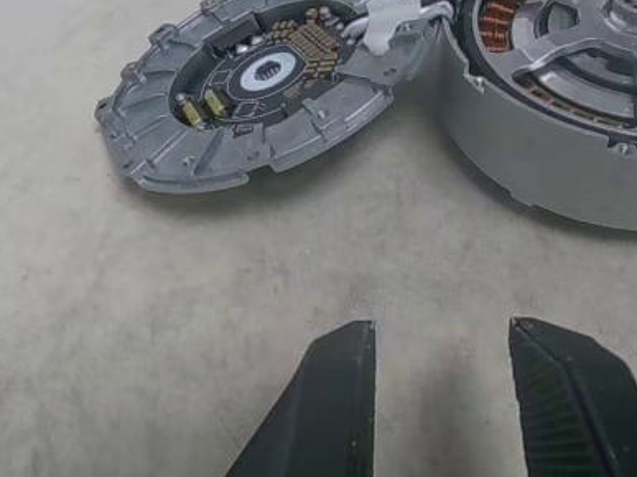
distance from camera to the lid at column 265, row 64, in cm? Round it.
15 cm from the camera.
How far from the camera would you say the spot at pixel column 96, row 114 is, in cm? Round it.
Maybe 16 cm.
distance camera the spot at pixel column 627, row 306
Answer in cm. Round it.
Depth: 11 cm.
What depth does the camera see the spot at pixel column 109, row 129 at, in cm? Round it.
Approximately 15 cm.
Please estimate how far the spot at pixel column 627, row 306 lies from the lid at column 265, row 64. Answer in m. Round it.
I'd say 0.09 m.
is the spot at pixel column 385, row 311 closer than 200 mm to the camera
Yes.
